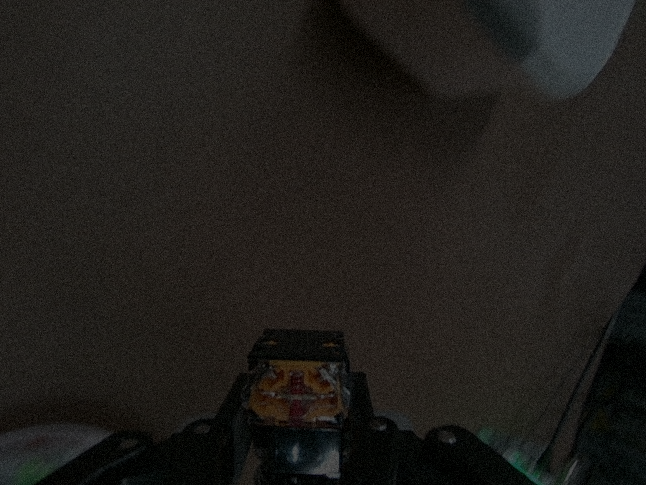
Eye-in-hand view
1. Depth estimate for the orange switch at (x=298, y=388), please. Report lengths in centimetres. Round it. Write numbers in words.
Thirteen centimetres
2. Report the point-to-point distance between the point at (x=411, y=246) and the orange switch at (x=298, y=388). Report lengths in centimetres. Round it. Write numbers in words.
Thirty-four centimetres
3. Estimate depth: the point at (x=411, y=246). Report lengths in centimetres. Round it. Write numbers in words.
Forty-five centimetres
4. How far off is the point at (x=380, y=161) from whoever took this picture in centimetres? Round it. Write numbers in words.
Forty-two centimetres
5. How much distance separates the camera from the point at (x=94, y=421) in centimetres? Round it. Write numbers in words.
Thirty-two centimetres
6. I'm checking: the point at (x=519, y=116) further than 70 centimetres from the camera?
No
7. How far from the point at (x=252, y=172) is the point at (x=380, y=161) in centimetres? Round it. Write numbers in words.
Fourteen centimetres
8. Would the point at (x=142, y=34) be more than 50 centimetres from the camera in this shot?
No
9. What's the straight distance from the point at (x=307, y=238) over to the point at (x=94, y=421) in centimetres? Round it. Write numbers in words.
Twenty-four centimetres
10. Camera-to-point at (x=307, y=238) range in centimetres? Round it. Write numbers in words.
Thirty-nine centimetres
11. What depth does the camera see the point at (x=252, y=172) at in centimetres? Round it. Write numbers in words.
Thirty-five centimetres
